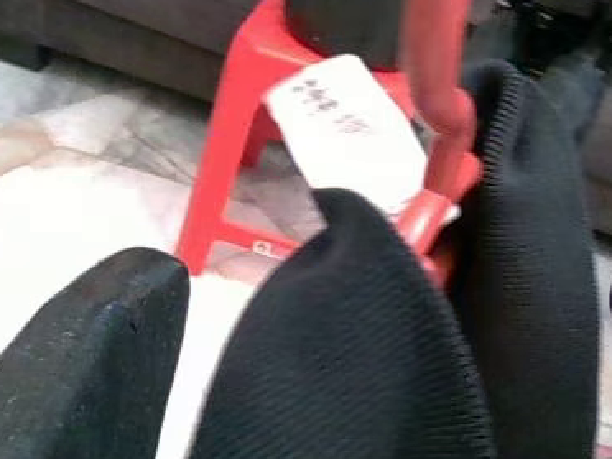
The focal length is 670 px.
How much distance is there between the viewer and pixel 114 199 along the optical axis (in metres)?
1.140

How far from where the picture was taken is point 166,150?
125.8cm

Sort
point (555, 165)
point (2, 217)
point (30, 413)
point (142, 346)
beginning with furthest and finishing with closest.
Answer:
point (2, 217) > point (555, 165) > point (142, 346) > point (30, 413)

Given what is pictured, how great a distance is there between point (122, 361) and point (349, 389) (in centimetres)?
3.3

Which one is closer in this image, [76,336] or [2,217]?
[76,336]

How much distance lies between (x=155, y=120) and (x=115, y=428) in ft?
4.238

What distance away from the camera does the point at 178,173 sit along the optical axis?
122.0cm

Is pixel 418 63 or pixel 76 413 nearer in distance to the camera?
pixel 76 413

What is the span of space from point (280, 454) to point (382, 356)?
0.064 ft

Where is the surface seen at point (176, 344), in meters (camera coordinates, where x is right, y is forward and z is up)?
(-0.018, 0.095, -0.016)

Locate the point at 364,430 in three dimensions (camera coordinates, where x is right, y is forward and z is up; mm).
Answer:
(8, 94, -28)

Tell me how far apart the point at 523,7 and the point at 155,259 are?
0.195m

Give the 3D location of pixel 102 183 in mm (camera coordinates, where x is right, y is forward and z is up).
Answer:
(-344, 1163, 78)

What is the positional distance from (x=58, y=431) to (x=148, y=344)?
0.97 inches

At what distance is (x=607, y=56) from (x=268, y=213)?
987mm

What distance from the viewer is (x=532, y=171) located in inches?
5.33

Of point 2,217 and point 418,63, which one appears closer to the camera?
point 418,63

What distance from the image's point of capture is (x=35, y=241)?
41.31 inches

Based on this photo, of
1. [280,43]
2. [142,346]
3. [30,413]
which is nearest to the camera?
[30,413]

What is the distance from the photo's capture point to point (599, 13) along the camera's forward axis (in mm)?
218

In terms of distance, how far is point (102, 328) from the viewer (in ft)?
0.241

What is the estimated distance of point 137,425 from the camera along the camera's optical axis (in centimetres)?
8.1

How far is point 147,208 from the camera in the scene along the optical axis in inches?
45.04
